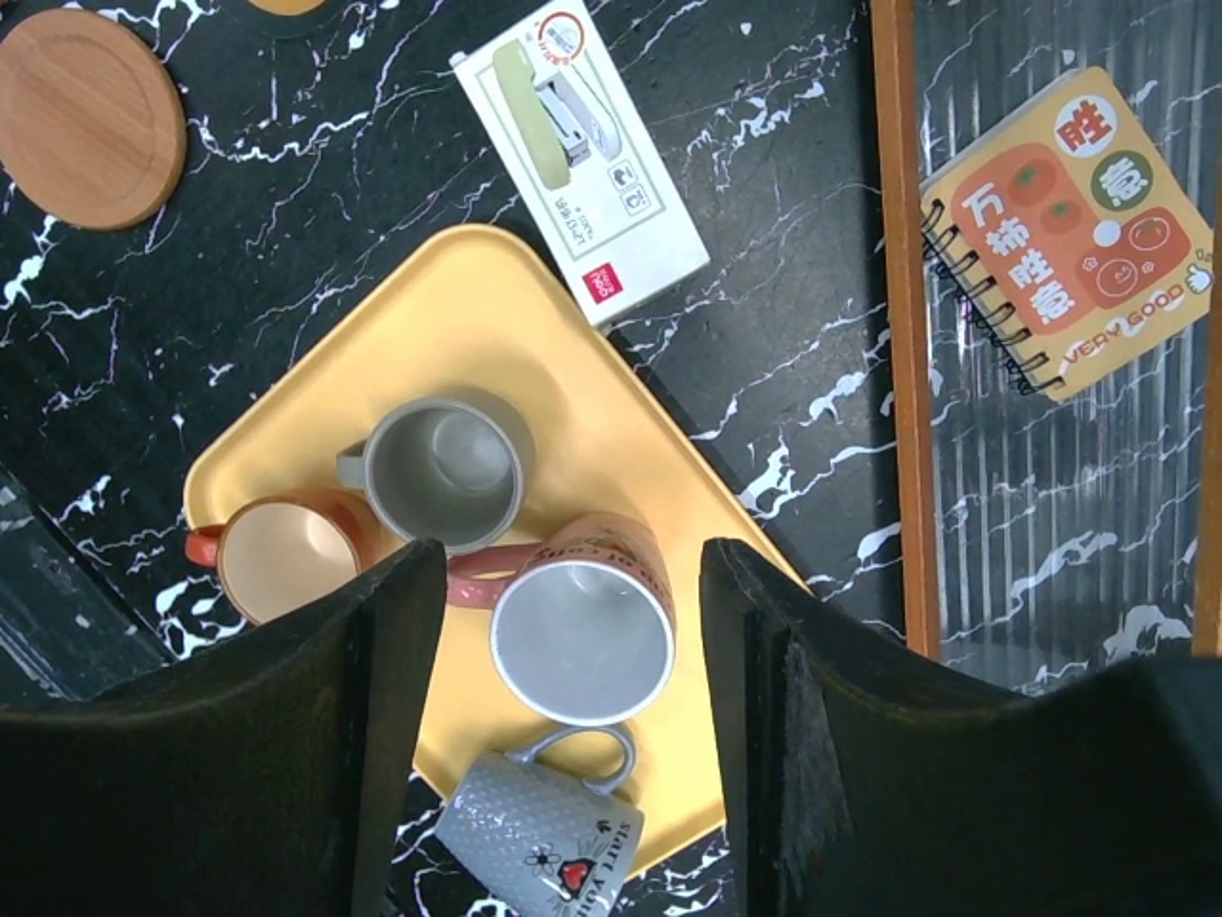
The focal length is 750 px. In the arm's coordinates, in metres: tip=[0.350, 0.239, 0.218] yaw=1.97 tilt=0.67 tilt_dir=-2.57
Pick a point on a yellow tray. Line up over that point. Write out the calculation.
Yellow tray: at (472, 314)
Where the gripper would land: (639, 410)
Gap right in the picture ≈ -0.075 m
Gap up in the picture ≈ 0.041 m
Picture right, in the arm's axes = (cos(yaw), sin(yaw)) = (cos(1.97), sin(1.97)) = (-0.389, 0.921)
Picture up, in the arm's axes = (-sin(yaw), cos(yaw)) = (-0.921, -0.389)
Move = gap right × picture right + gap up × picture up = -0.075 × (-0.389, 0.921) + 0.041 × (-0.921, -0.389) = (-0.009, -0.085) m
Target = tip + move = (0.350, 0.239) + (-0.009, -0.085) = (0.341, 0.154) m
Length of the move = √((-0.009)² + (-0.085)²) = 0.085 m
Already lined up (within 0.02 m)? 0.085 ≥ 0.02, so no
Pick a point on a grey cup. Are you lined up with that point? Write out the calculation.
Grey cup: at (545, 835)
Where the gripper would land: (639, 410)
Gap right in the picture ≈ -0.036 m
Gap up in the picture ≈ -0.191 m
Picture right, in the arm's axes = (cos(yaw), sin(yaw)) = (cos(1.97), sin(1.97)) = (-0.389, 0.921)
Picture up, in the arm's axes = (-sin(yaw), cos(yaw)) = (-0.921, -0.389)
Move = gap right × picture right + gap up × picture up = -0.036 × (-0.389, 0.921) + (-0.191) × (-0.921, -0.389) = (0.190, 0.041) m
Target = tip + move = (0.350, 0.239) + (0.190, 0.041) = (0.540, 0.280) m
Length of the move = √(0.190² + 0.041²) = 0.194 m
Lined up (within 0.02 m)? 0.194 ≥ 0.02, so no
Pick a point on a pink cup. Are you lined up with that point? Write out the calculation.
Pink cup: at (583, 606)
Where the gripper would land: (639, 410)
Gap right in the picture ≈ -0.021 m
Gap up in the picture ≈ -0.086 m
Picture right, in the arm's axes = (cos(yaw), sin(yaw)) = (cos(1.97), sin(1.97)) = (-0.389, 0.921)
Picture up, in the arm's axes = (-sin(yaw), cos(yaw)) = (-0.921, -0.389)
Move = gap right × picture right + gap up × picture up = -0.021 × (-0.389, 0.921) + (-0.086) × (-0.921, -0.389) = (0.087, 0.014) m
Target = tip + move = (0.350, 0.239) + (0.087, 0.014) = (0.437, 0.253) m
Length of the move = √(0.087² + 0.014²) = 0.088 m
Lined up (within 0.02 m)? 0.088 ≥ 0.02, so no
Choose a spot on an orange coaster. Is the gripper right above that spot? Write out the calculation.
Orange coaster: at (90, 109)
Where the gripper would land: (639, 410)
Gap right in the picture ≈ -0.243 m
Gap up in the picture ≈ 0.127 m
Picture right, in the arm's axes = (cos(yaw), sin(yaw)) = (cos(1.97), sin(1.97)) = (-0.389, 0.921)
Picture up, in the arm's axes = (-sin(yaw), cos(yaw)) = (-0.921, -0.389)
Move = gap right × picture right + gap up × picture up = -0.243 × (-0.389, 0.921) + 0.127 × (-0.921, -0.389) = (-0.022, -0.273) m
Target = tip + move = (0.350, 0.239) + (-0.022, -0.273) = (0.328, -0.034) m
Length of the move = √((-0.022)² + (-0.273)²) = 0.274 m
Lined up (within 0.02 m)? 0.274 ≥ 0.02, so no
